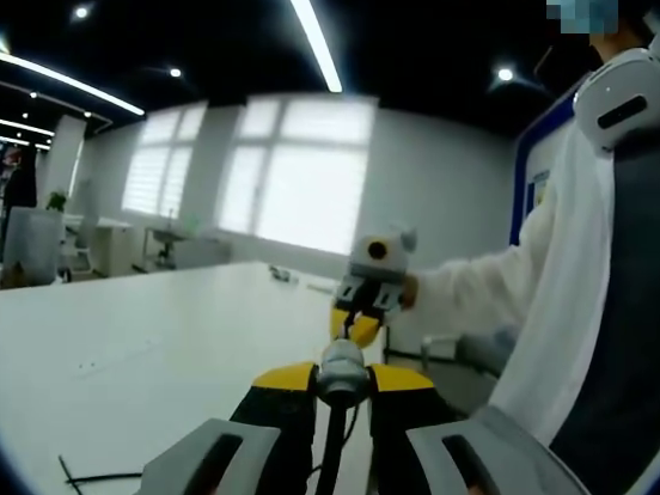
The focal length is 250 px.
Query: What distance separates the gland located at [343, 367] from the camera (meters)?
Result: 0.09m
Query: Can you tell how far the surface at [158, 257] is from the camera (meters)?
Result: 2.71m
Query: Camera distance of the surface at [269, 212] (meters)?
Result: 2.72m
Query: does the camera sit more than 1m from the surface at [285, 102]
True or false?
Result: True
